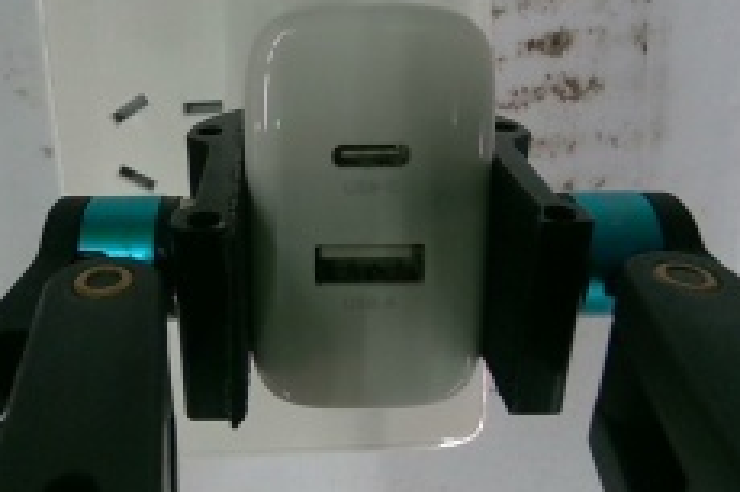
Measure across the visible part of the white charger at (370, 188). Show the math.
Actual size ≈ 5.4 cm
Opposite edges: (370, 8), (370, 406)
Size in pixels = 406 - 8 = 398 px
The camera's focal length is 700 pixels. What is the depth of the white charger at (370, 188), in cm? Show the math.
Distance = focal length × actual size / size in pixels = 700 × 5.4 / 398 = 9.5 cm
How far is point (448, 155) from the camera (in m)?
0.09
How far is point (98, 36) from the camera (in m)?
0.13
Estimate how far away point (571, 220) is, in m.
0.08
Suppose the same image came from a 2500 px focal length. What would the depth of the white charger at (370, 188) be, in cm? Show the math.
Distance = focal length × actual size / size in pixels = 2500 × 5.4 / 398 = 33.9 cm
